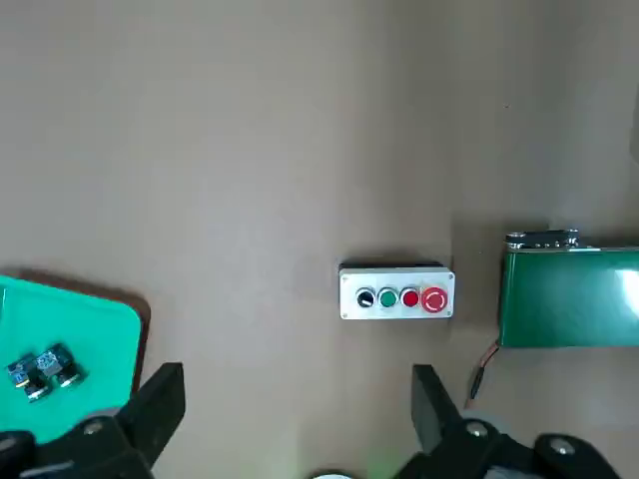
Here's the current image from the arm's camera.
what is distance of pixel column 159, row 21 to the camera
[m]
0.569 m
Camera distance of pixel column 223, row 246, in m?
0.634 m
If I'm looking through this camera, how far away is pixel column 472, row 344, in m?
0.664 m
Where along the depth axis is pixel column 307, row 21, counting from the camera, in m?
0.568 m
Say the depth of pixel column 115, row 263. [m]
0.640 m
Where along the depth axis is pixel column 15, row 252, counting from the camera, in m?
0.637 m
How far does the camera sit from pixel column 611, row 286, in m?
0.578 m
